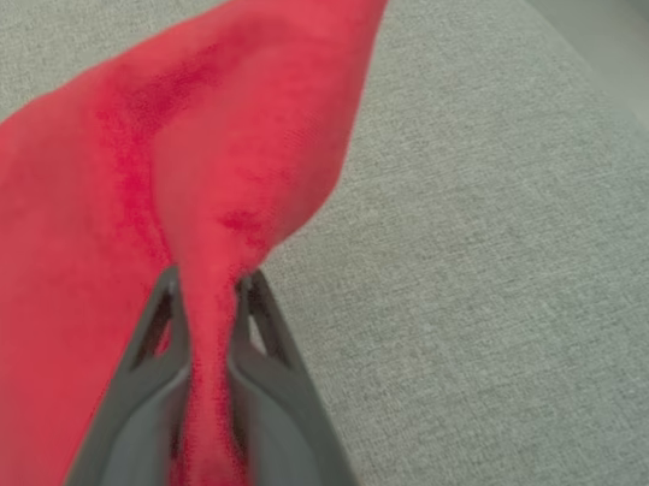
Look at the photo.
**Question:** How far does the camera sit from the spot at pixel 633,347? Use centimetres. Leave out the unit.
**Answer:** 24.5

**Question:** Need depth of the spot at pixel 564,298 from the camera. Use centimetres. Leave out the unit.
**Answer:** 25.1

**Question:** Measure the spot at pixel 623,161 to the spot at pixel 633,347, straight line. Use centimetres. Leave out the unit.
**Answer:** 9.0

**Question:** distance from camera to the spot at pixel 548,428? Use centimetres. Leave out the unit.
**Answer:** 22.4

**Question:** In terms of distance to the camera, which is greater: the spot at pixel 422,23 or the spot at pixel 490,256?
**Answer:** spot at pixel 422,23

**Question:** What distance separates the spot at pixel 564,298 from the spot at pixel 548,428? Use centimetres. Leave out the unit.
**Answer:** 5.2

